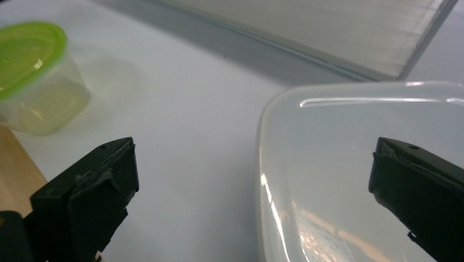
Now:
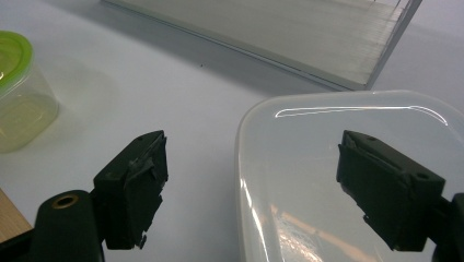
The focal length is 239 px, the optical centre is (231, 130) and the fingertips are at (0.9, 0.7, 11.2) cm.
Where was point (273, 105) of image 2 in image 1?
[296, 96]
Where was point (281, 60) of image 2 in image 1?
[307, 51]
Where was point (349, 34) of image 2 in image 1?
[382, 23]
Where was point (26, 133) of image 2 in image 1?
[60, 118]
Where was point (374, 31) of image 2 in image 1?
[411, 20]
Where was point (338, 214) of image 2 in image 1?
[362, 214]
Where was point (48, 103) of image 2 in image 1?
[80, 90]
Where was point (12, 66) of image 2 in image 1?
[48, 54]
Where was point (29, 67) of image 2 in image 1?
[63, 56]
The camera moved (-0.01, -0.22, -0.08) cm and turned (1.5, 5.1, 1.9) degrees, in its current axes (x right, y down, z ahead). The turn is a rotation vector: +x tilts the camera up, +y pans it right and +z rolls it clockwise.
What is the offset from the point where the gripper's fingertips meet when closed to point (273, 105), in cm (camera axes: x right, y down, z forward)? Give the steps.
Same point in image 1: (296, 96)
Lens distortion: small
Without the rotation = (296, 96) rotated by (-1.5, -5.1, -1.9) degrees = (272, 101)
Parallax in y = 101 - 105 = -4 px, too small to triangulate
Estimated depth ~ 21.4 cm
Right of the camera = (x - centre x) * depth / focal length = (273 - 231) * 21.4 / 239 = 3.8 cm
Down from the camera = (y - centre y) * depth / focal length = (105 - 130) * 21.4 / 239 = -2.2 cm
From the fingertips = (right, down, depth) - fingertips = (3.8, -2.2, 21.4) - (0.9, 0.7, 11.2) = (2.9, -2.9, 10.2) cm
Between the fingers? no
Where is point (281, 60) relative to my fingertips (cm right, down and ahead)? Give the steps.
Same point in image 1: (307, 51)
Lens distortion: small
Without the rotation = (307, 51) rotated by (-1.5, -5.1, -1.9) degrees = (281, 58)
Parallax in y = 58 - 60 = -2 px, too small to triangulate
Estimated depth ~ 24.1 cm
Right of the camera = (x - centre x) * depth / focal length = (281 - 231) * 24.1 / 239 = 5.0 cm
Down from the camera = (y - centre y) * depth / focal length = (60 - 130) * 24.1 / 239 = -7.1 cm
From the fingertips = (right, down, depth) - fingertips = (5.0, -7.1, 24.1) - (0.9, 0.7, 11.2) = (4.1, -7.8, 12.9) cm
Between the fingers? no
